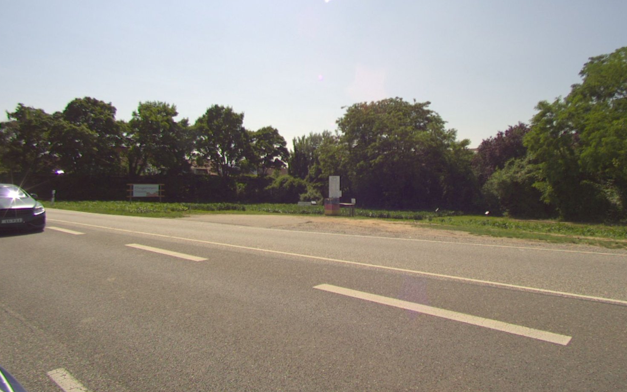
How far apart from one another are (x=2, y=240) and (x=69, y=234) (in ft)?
4.99

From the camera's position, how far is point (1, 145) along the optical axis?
46.6m

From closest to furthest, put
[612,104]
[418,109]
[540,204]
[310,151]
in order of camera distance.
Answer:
1. [612,104]
2. [540,204]
3. [418,109]
4. [310,151]

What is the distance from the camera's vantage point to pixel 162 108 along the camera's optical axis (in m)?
61.1

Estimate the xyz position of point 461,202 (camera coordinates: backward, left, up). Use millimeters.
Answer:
(-48078, -17190, -774)

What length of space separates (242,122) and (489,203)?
40.4m

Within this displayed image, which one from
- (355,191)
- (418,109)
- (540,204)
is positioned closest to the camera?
(540,204)

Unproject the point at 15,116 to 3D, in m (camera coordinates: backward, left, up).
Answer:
(-51.44, 34.66, 9.10)

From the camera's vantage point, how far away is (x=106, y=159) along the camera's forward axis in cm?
5329

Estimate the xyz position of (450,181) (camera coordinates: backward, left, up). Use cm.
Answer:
(-4881, -1618, 170)

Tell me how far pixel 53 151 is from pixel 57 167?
17.9ft

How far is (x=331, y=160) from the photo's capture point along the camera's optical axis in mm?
55269

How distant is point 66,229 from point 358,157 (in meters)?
40.9

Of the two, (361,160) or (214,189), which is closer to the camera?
(361,160)

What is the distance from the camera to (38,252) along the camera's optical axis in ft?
31.0

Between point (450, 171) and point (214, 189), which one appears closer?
point (450, 171)

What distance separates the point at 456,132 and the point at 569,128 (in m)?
24.1

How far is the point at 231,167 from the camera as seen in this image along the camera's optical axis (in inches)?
2691

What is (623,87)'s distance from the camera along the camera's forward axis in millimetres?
34050

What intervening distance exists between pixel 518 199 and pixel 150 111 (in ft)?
157

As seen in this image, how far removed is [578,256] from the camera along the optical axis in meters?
8.56

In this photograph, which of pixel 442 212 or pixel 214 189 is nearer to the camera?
pixel 442 212

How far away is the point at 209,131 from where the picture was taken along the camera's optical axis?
6545 centimetres
